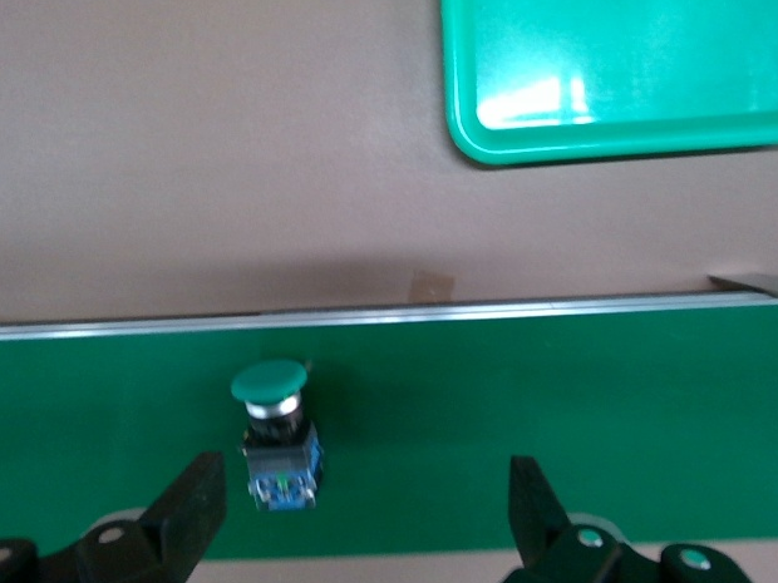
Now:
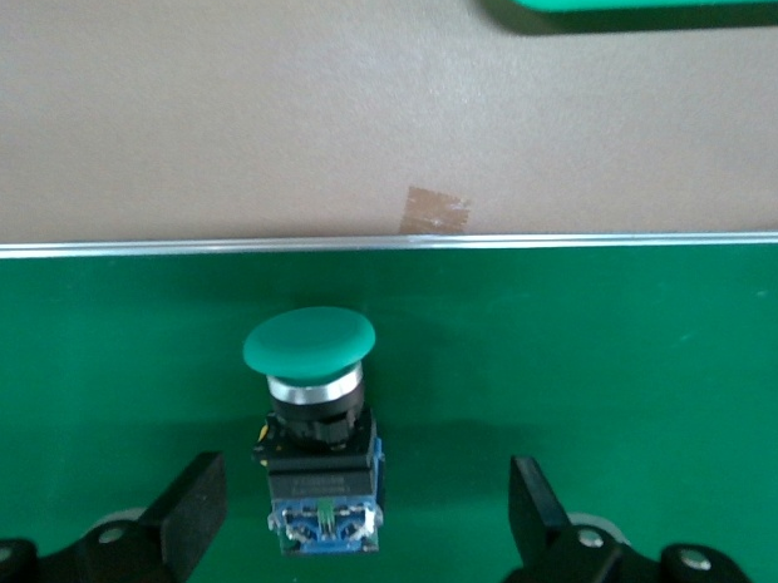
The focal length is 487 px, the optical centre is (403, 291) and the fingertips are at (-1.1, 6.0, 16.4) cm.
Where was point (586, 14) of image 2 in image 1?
[525, 163]
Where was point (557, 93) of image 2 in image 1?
[511, 207]
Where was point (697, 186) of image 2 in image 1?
[611, 264]
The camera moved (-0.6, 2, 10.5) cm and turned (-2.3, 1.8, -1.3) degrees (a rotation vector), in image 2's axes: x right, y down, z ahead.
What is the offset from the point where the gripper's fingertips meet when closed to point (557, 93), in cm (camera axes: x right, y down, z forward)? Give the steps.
Same point in image 1: (511, 207)
Lens distortion: small
With the camera's turn undone = (511, 207) rotated by (2.3, -1.8, 1.3) degrees = (498, 190)
Shift in y = 190 - 93 = 97 px
Pixels from centre = 190 - 291 = -101 px
Depth = (focal length * move down - pixels from centre * move ahead) / shift = (487 * 2 - (-101) * 10.5) / 97 = (974 - (-1060.5)) / 97 = 2034.5 / 97 = 21.0 cm
Right of the camera = (x - centre x) * depth / focal length = (557 - 403) * 21.0 / 487 = 6.6 cm
Down from the camera = (y - centre y) * depth / focal length = (93 - 291) * 21.0 / 487 = -8.5 cm
Offset = (right, down, depth) - fingertips = (6.6, -8.5, 21.0) - (-1.1, 6.0, 16.4) = (7.7, -14.5, 4.6) cm
Between the fingers? no
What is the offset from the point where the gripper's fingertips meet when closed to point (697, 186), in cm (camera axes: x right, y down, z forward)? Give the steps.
Same point in image 1: (611, 264)
Lens distortion: small
With the camera's turn undone = (611, 264) rotated by (2.3, -1.8, 1.3) degrees = (594, 249)
Shift in x = 594 - 697 = -103 px
Pixels from centre = 594 - 403 = 191 px
Depth = (focal length * move right - pixels from centre * move ahead) / shift = (487 * (-0.6) - 191 * 10.5) / (-103) = (-292.2 - 2005.5) / (-103) = -2297.7 / (-103) = 22.3 cm
Right of the camera ~ 13.6 cm
Down from the camera ~ -4.9 cm
Offset = (right, down, depth) - fingertips = (13.6, -4.9, 22.3) - (-1.1, 6.0, 16.4) = (14.7, -10.9, 5.9) cm
Between the fingers? no
